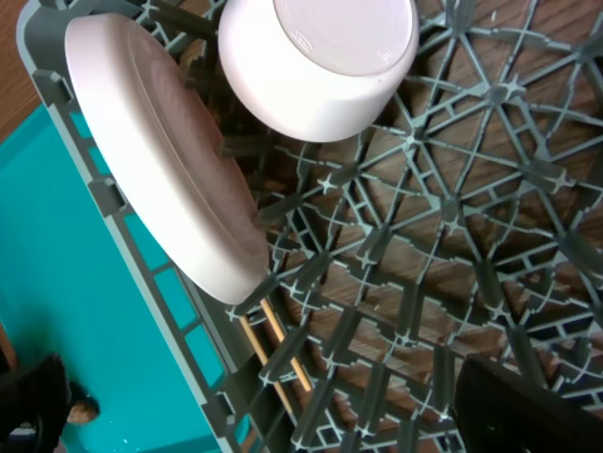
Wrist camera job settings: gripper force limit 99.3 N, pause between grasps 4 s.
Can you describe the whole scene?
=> A grey plastic dish rack with an openwork base sits on a brown wood-look surface. It holds two pieces of white dishware and a pair of thin tan sticks. A bright teal surface lies to the left, and dark gripper parts show at the lower edges.
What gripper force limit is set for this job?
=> 99.3 N
Can you measure the plate located at 163,176 to the rack located at 277,403?
=> 29.0 centimeters
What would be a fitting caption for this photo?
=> White dishes in a grey drying rack
Could you estimate how far the point located at 273,320 is from the camera?
=> 35.0 centimeters
If I'm looking through this camera, how far away is the plate located at 163,176?
=> 16.1 centimeters
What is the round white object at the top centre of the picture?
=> An upside-down bowl
Give me the depth of the surface at 211,200.
=> 18.5 centimeters
